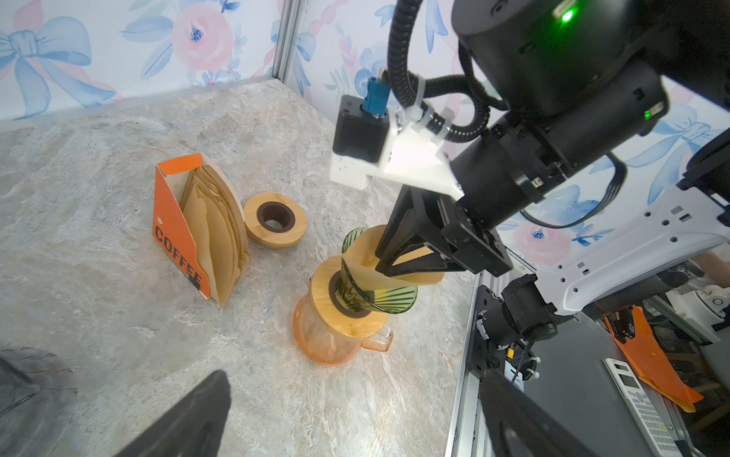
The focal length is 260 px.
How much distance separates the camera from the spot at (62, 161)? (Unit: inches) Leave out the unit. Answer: 13.8
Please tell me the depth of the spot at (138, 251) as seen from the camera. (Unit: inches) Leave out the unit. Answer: 12.9
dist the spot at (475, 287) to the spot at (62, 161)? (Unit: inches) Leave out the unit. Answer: 28.9
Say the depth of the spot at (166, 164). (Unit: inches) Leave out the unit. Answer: 11.2
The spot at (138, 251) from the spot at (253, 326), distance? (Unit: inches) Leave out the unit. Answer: 6.8
